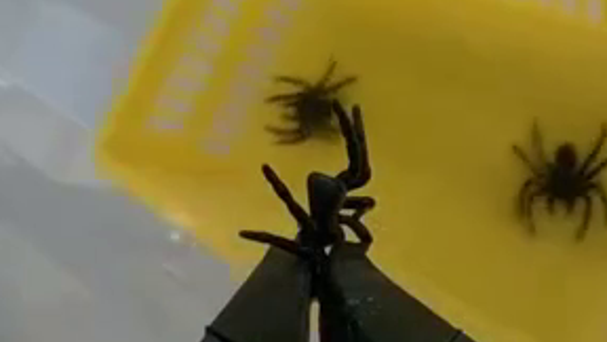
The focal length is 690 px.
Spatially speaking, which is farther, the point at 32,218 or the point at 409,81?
the point at 32,218

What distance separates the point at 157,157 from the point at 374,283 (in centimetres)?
14.0

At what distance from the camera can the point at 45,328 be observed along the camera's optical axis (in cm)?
27.8

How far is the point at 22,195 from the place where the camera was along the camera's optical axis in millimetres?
300

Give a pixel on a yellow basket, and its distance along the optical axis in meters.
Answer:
[220, 43], 0.223 meters

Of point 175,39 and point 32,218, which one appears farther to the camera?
point 32,218

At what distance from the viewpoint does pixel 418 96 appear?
0.221m

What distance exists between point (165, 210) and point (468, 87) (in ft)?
0.325

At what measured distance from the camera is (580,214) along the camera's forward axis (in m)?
0.192

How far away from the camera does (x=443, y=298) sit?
20.2 cm

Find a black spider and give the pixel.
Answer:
(319, 199)

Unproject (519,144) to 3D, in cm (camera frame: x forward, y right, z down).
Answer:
(20.4, 6.3, -0.8)

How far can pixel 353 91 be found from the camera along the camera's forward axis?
0.231m

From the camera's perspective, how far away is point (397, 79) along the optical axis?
22.5 centimetres

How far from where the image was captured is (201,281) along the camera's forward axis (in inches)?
9.75

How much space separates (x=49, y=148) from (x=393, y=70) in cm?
16.0

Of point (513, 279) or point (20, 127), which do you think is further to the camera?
point (20, 127)

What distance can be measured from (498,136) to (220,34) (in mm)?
92

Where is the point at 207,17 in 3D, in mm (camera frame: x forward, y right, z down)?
(216, -31, -48)
